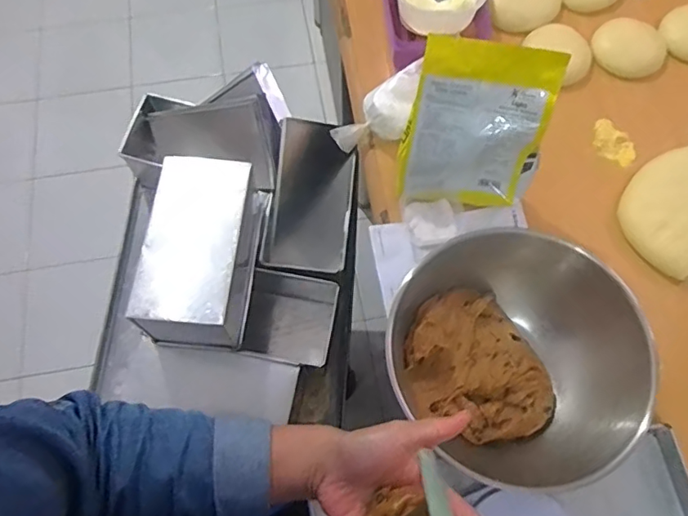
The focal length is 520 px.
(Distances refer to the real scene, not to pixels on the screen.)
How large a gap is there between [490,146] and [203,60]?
144.5cm

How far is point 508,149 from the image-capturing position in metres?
0.633

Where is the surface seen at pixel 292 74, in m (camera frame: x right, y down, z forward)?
(-0.171, -0.616, 1.758)

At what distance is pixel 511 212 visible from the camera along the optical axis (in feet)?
2.284

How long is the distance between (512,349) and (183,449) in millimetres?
370

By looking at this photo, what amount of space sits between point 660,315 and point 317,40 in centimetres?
145.9

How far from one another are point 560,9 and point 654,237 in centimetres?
40.8

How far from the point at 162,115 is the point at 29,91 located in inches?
43.17

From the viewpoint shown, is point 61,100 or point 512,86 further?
point 61,100

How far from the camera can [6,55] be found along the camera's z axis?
173.2 cm

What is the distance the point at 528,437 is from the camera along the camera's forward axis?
22.44 inches

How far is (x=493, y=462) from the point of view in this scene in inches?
22.00

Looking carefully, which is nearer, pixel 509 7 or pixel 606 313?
pixel 606 313

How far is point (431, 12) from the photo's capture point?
0.756 m

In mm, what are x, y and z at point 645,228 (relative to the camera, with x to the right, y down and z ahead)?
(388, -38, 673)

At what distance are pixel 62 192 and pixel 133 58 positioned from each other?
0.535 meters

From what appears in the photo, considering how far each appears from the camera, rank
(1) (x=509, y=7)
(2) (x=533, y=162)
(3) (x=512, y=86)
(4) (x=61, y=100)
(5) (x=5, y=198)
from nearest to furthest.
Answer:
(3) (x=512, y=86) < (2) (x=533, y=162) < (1) (x=509, y=7) < (5) (x=5, y=198) < (4) (x=61, y=100)

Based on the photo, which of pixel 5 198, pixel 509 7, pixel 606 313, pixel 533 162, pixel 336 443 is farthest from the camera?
pixel 5 198

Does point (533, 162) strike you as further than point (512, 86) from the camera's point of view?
Yes

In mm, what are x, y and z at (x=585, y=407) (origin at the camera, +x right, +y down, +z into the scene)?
(259, 160, 561)

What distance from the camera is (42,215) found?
5.239 ft

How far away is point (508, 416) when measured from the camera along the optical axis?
0.569 m

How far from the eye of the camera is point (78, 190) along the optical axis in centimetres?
160.2
